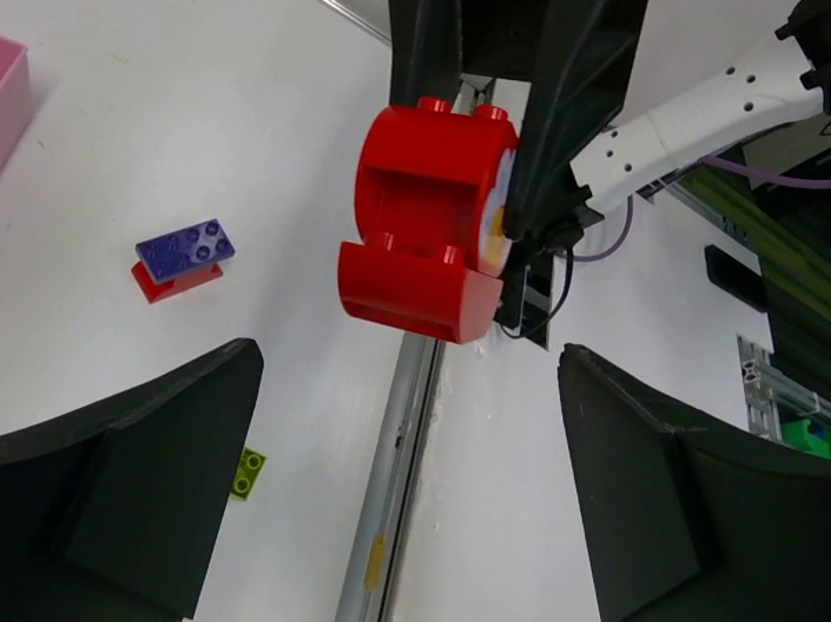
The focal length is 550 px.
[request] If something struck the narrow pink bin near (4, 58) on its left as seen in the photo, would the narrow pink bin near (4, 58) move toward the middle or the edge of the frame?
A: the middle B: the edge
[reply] A: the middle
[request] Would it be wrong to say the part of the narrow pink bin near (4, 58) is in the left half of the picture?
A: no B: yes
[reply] A: no
